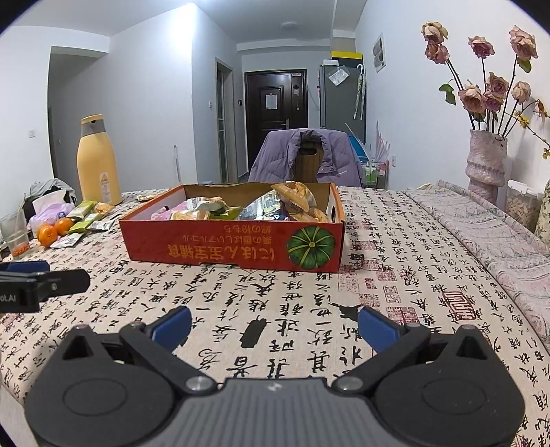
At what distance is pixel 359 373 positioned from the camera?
0.197 feet

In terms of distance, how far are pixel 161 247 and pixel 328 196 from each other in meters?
0.329

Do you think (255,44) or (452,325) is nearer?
(452,325)

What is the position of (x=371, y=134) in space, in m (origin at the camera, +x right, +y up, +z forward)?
(1.030, 1.227, 2.419)

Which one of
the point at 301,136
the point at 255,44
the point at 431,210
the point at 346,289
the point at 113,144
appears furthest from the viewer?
the point at 255,44

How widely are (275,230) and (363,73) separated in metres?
3.140

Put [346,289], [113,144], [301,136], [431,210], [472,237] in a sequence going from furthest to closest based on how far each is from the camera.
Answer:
[113,144] → [301,136] → [431,210] → [472,237] → [346,289]

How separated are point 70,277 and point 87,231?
17.77 inches

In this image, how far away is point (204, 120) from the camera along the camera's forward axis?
9.396 ft

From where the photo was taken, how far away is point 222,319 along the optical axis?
0.829 ft

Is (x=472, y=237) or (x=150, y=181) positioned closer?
(x=472, y=237)

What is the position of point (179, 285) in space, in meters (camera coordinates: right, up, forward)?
(-0.123, -0.047, 0.309)

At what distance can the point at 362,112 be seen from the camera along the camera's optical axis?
2669mm

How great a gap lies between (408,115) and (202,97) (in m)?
2.435

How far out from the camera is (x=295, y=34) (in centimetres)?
317.5

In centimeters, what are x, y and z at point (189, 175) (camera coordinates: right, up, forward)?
(-101.8, 86.7, 282.1)

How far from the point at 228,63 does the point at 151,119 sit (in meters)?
1.807

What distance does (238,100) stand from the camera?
4069mm

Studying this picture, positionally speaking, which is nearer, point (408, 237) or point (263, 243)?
point (263, 243)

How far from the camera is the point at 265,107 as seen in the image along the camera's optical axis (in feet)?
14.124

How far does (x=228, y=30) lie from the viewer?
9.617 ft

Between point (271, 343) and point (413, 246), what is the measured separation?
299 millimetres

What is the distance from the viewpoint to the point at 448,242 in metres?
0.394
